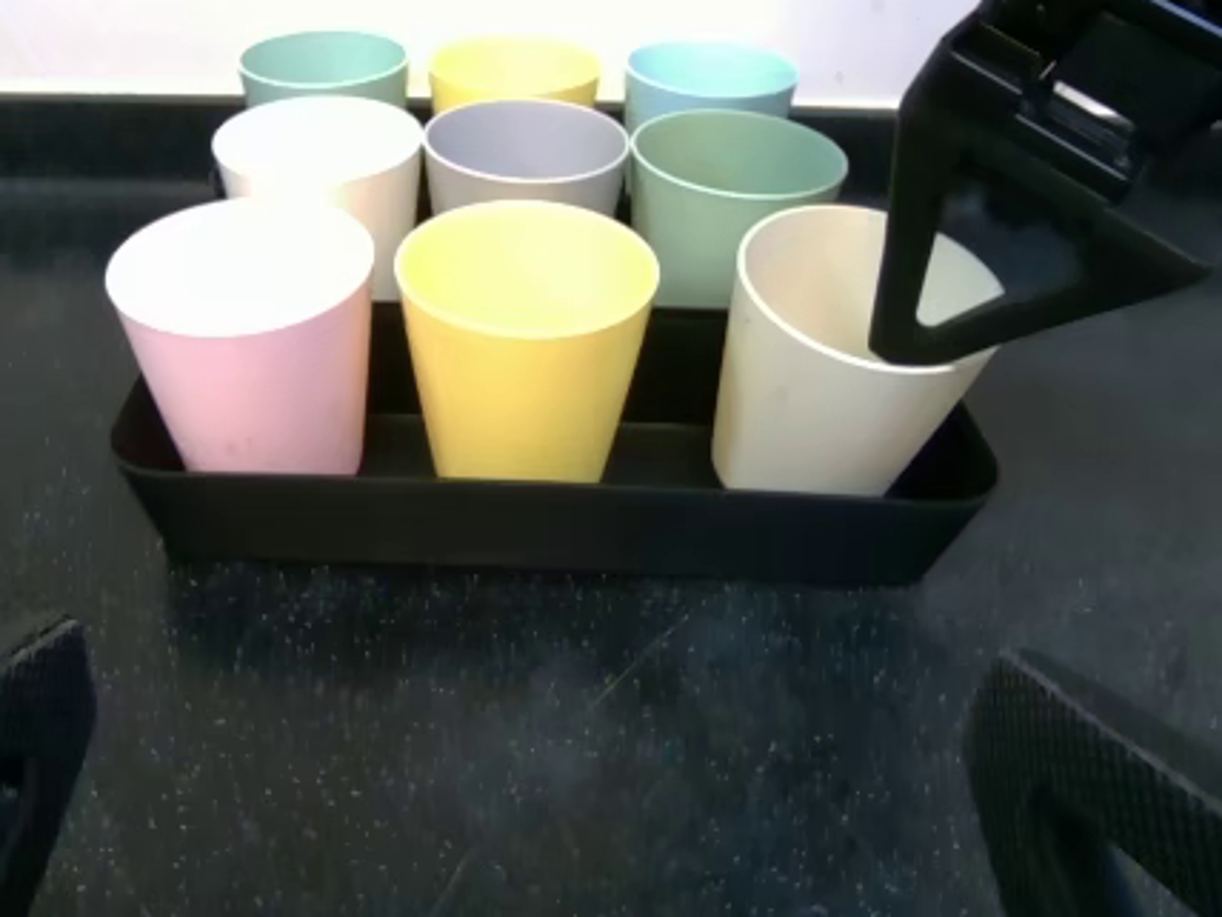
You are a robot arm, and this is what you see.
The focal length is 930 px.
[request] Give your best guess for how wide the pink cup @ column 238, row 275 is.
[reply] The pink cup @ column 238, row 275 measures 6.4 centimetres across.
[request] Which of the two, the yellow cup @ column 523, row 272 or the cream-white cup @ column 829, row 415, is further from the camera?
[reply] Of the pair the yellow cup @ column 523, row 272 and the cream-white cup @ column 829, row 415, the one farther out is the yellow cup.
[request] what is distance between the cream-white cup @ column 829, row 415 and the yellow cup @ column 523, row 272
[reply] The estimated distance from the yellow cup @ column 523, row 272 to the cream-white cup @ column 829, row 415 is 10.5 centimetres.
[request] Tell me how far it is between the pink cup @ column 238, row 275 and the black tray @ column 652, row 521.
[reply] As the crow flies, the pink cup @ column 238, row 275 to the black tray @ column 652, row 521 is 14.3 centimetres.
